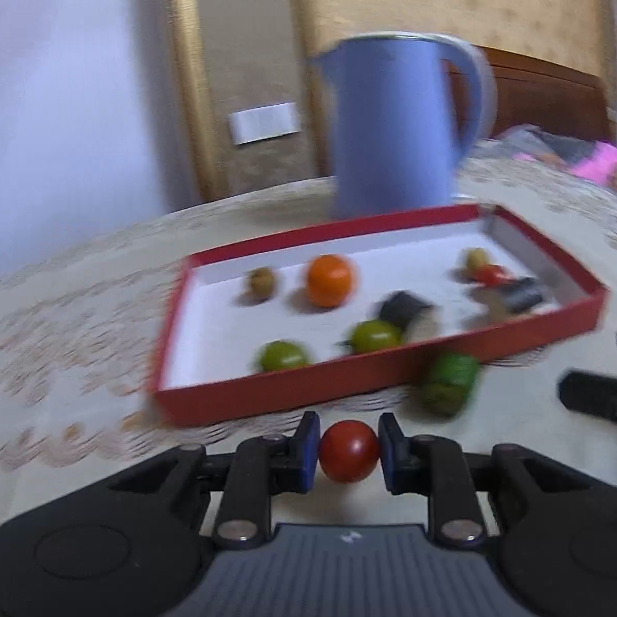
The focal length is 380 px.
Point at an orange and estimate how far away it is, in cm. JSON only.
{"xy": [329, 280], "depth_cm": 28.4}
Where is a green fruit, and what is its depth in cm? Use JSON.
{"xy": [448, 384], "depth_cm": 19.4}
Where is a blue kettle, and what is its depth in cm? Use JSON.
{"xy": [394, 129], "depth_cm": 37.1}
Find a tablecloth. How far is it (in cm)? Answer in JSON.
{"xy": [55, 360], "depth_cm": 28.0}
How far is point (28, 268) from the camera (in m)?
0.517
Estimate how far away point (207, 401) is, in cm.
20.1
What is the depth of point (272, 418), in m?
0.216
